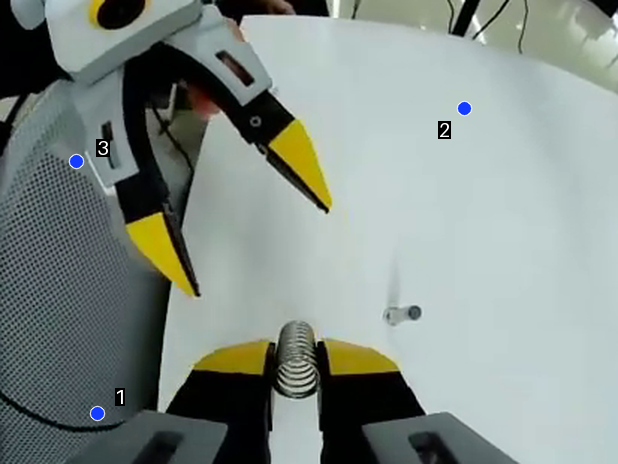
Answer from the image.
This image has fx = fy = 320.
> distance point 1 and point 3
24.3 centimetres
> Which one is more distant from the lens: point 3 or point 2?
point 2
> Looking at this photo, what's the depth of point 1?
22.3 centimetres
